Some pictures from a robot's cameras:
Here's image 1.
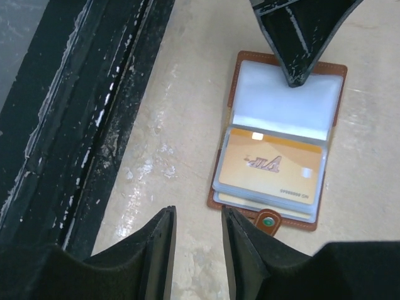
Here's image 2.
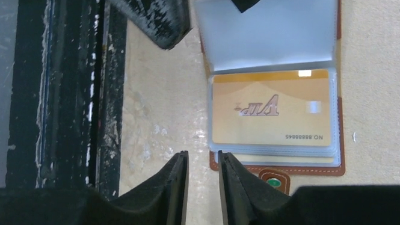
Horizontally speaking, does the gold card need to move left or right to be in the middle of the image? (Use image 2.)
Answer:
left
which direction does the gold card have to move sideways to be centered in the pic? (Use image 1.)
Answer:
left
